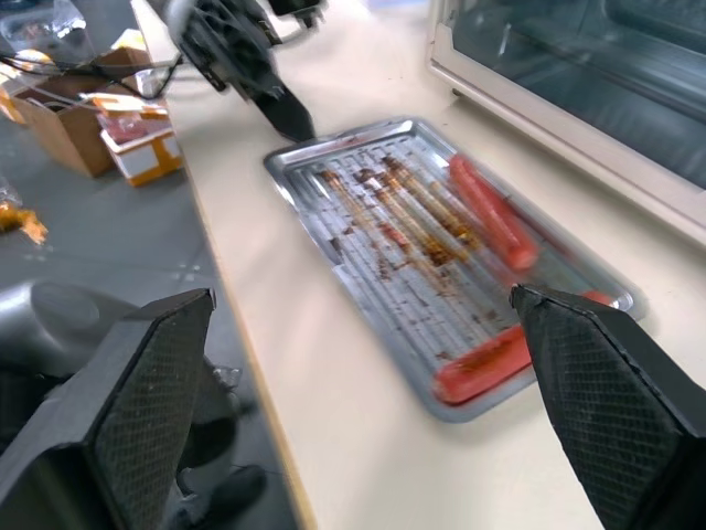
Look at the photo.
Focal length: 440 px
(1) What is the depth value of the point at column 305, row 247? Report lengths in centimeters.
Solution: I'd estimate 29.8cm.
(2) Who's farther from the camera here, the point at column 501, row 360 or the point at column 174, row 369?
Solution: I think the point at column 501, row 360.
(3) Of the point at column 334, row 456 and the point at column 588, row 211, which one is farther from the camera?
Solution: The point at column 588, row 211 is the farther one.
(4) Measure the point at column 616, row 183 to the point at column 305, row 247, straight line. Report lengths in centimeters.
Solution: About 20.8cm.
